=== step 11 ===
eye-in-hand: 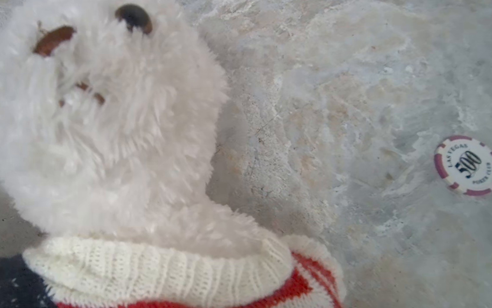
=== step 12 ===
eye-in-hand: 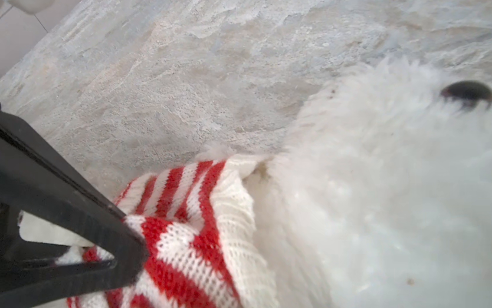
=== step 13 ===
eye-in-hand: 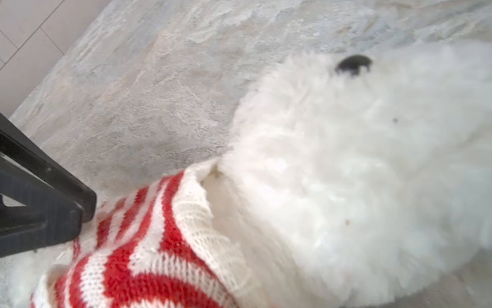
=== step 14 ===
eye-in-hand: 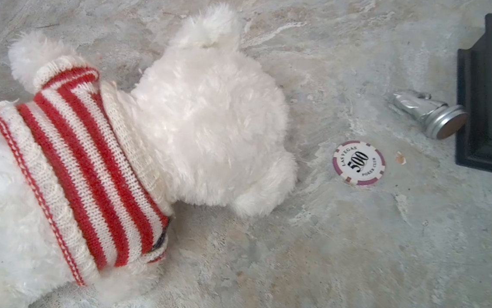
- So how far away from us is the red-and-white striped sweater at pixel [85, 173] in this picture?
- 149 millimetres
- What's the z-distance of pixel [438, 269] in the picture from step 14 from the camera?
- 253 millimetres
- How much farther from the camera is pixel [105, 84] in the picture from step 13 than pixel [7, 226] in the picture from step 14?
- 255 millimetres
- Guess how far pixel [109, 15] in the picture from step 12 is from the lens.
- 438 millimetres
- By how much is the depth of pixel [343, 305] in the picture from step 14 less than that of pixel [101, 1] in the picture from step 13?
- 365 millimetres
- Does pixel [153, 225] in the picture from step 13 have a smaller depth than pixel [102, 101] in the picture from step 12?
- yes
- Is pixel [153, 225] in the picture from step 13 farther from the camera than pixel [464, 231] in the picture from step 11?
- no
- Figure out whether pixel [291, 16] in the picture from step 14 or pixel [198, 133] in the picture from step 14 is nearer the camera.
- pixel [198, 133] in the picture from step 14
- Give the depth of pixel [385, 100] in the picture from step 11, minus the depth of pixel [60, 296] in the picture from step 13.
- 168 millimetres
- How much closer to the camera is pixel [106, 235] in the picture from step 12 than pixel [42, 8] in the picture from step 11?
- 25 millimetres
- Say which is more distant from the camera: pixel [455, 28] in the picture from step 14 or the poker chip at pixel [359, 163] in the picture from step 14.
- pixel [455, 28] in the picture from step 14
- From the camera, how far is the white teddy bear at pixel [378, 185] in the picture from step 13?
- 116 millimetres
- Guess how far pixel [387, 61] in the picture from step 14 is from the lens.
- 351 millimetres
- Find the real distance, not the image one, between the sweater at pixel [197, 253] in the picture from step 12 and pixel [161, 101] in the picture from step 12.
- 245 millimetres
